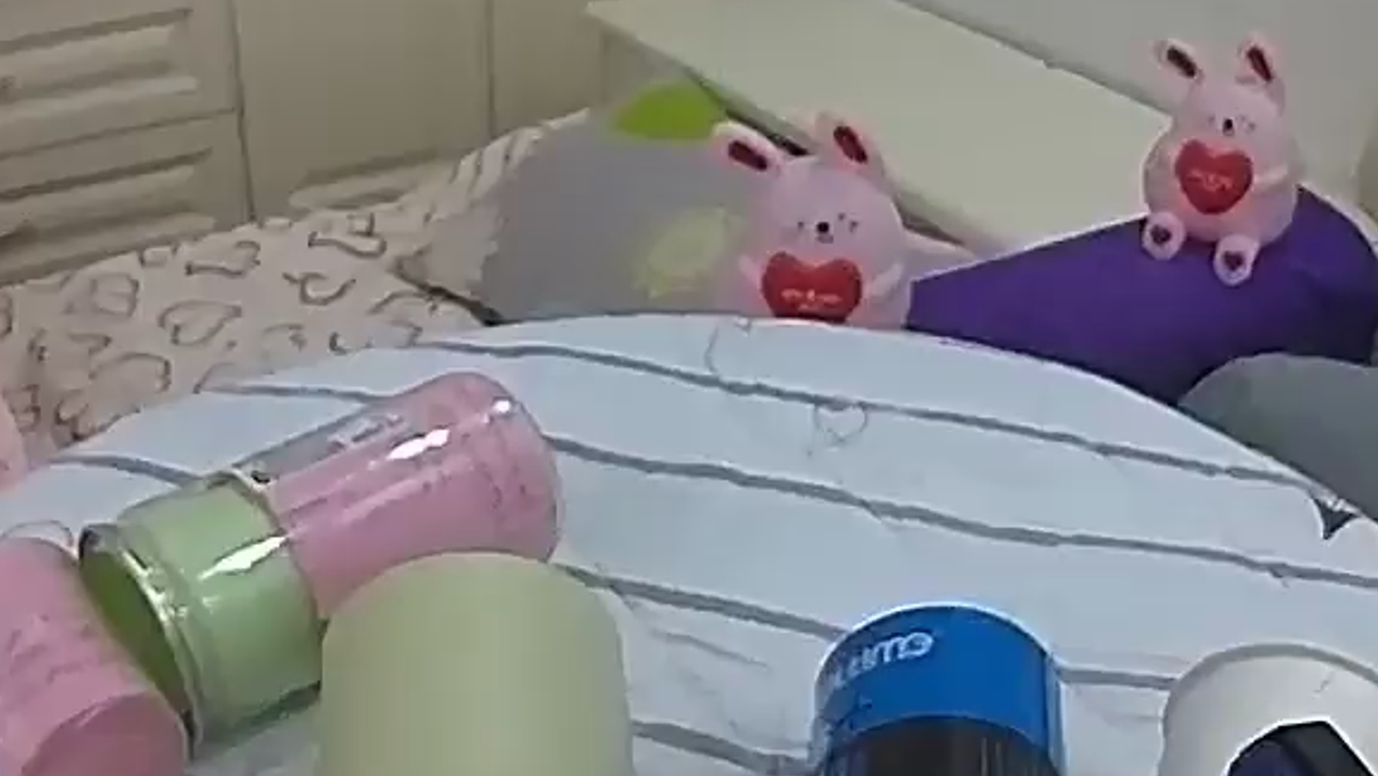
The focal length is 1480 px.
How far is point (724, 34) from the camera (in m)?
1.779
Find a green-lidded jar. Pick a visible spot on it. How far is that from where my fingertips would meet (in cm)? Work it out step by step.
Where the fingertips would meet: pixel (597, 699), depth ≈ 13.1 cm
Green-lidded jar: pixel (201, 590), depth ≈ 36.7 cm
Forward = object depth - fingertip depth = 36.7 - 13.1 = 23.6 cm
Right of the fingertips ≈ -10.2 cm
Down from the fingertips ≈ 3.6 cm
Straight-line distance = √(forward² + right² + down²) = √(23.6² + (-10.2)² + 3.6²) = 26.0 cm
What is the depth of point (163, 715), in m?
0.353
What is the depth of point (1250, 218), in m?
0.945
